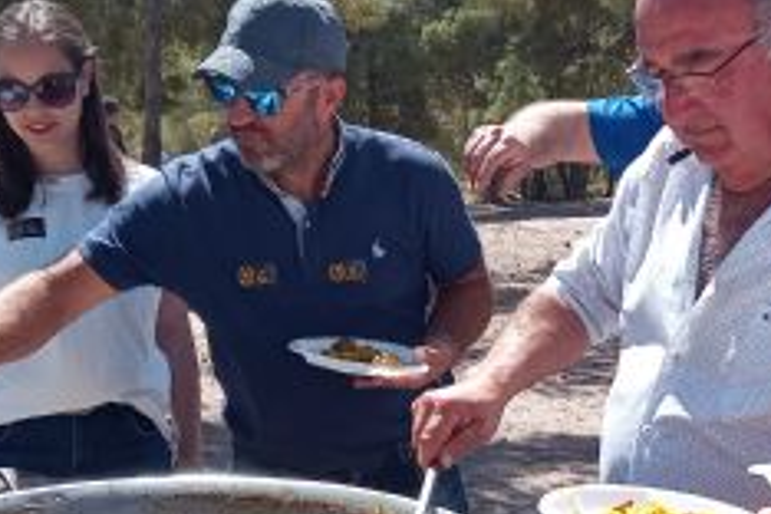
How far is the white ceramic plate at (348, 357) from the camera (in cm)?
283.0
